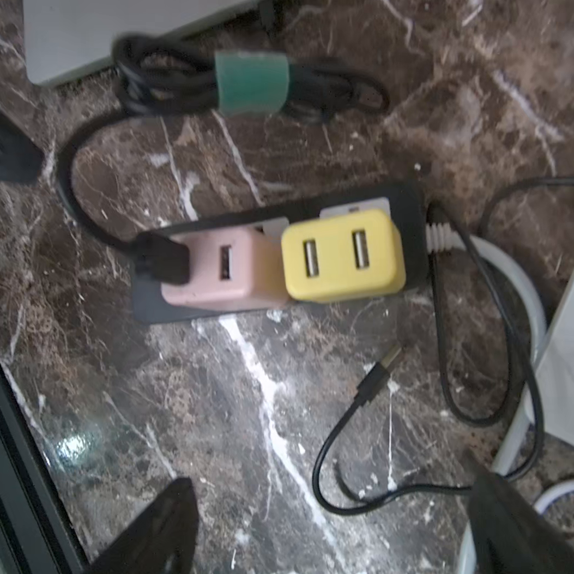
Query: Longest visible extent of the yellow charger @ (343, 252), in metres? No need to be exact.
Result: Approx. 0.04 metres.
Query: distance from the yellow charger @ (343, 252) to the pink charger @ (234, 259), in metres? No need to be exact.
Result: Approx. 0.04 metres.
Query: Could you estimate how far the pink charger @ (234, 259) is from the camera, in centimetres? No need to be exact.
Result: Approx. 13 centimetres.
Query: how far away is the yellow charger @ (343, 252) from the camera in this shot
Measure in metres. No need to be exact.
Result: Approx. 0.13 metres.
